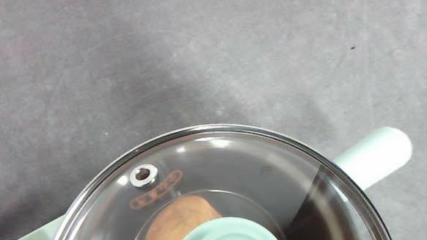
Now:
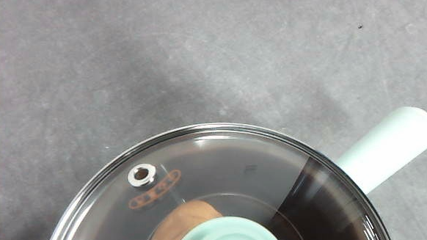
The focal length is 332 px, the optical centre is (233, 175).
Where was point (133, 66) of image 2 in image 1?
[138, 59]
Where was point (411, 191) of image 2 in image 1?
[384, 202]
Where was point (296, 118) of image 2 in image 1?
[287, 125]
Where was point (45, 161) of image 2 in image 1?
[44, 140]
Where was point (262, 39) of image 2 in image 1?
[262, 48]
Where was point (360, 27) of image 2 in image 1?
[352, 48]
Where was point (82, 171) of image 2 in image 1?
[80, 154]
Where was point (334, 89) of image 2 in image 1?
[324, 103]
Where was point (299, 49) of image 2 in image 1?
[295, 62]
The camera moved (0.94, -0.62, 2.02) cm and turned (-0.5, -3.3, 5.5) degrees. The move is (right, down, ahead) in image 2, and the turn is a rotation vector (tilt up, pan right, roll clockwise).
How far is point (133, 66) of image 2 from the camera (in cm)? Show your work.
In image 1: (138, 59)
Lens distortion: small
Corrected for the turn = (138, 59) rotated by (0.5, 3.3, -5.5) degrees = (147, 66)
Parallax in x = 147 − 133 = 14 px
Pixels from centre = 147 − 233 = -86 px
Depth = (focal length × move right − pixels from centre × move ahead) / parallax = (332 × 0.94 − (-86) × 2.02) / 14 = (312.08 − (-173.72)) / 14 = 485.8 / 14 = 34.7 cm
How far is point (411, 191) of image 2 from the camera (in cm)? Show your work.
In image 1: (384, 202)
Lens distortion: small
Corrected for the turn = (384, 202) rotated by (0.5, 3.3, -5.5) degrees = (409, 184)
Parallax in y = 184 − 191 = -7 px, too small to triangulate
Depth ≈ 31.7 cm
